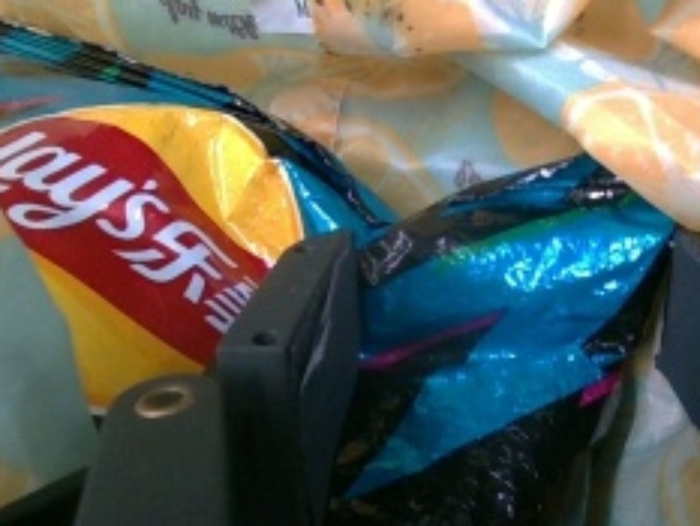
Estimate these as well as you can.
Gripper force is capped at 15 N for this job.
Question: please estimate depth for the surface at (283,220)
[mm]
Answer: 104 mm

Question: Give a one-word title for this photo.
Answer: Snack

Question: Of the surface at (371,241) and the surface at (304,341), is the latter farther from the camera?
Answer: No

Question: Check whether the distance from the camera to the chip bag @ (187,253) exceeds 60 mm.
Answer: Yes

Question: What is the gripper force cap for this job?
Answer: 15 N

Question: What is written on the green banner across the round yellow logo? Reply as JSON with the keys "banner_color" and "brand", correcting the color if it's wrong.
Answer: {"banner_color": "red", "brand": "Lay's"}

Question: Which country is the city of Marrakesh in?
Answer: Marrakesh is in Morocco.

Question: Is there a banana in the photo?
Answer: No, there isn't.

